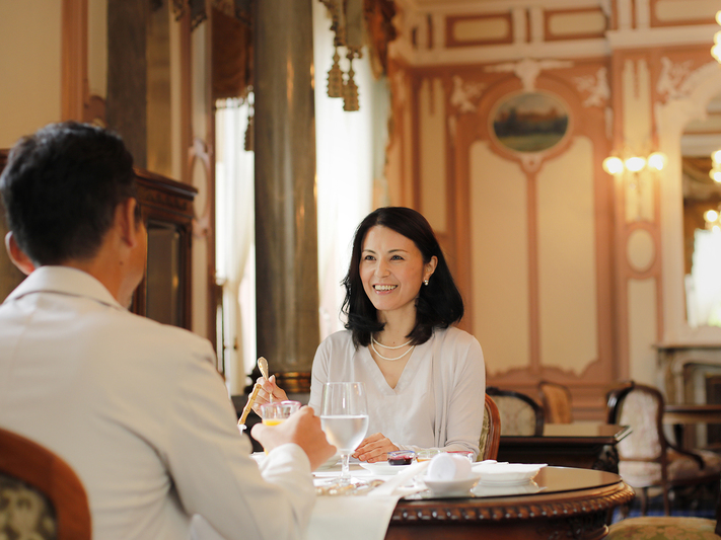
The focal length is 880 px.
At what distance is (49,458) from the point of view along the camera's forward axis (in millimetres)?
893

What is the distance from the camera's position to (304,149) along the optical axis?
14.5ft

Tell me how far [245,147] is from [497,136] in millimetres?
3257

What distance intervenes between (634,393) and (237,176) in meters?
2.80

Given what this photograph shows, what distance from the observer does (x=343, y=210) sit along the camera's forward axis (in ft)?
21.0

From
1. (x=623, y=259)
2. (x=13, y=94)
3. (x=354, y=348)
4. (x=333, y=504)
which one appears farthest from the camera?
(x=623, y=259)

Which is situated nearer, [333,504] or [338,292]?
[333,504]

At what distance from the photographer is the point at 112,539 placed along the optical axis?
1016mm

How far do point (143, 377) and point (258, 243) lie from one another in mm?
3441

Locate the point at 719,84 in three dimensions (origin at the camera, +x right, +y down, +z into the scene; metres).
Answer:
(3.05, -1.57, 7.34)

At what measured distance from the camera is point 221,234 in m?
5.51

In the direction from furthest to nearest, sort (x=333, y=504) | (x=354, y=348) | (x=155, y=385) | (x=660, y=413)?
1. (x=660, y=413)
2. (x=354, y=348)
3. (x=333, y=504)
4. (x=155, y=385)

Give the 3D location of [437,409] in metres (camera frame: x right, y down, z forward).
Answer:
(0.21, 0.38, 2.36)

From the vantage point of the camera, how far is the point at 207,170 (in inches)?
207

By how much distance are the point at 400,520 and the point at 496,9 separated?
23.9ft

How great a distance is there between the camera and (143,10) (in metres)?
4.34

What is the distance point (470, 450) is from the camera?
220cm

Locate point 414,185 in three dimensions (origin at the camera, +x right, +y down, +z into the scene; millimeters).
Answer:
(496, -775, 8058)

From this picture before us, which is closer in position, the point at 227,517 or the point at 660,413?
the point at 227,517

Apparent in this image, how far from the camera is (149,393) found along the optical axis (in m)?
1.02

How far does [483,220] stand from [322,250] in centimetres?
236

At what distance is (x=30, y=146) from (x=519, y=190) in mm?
7091
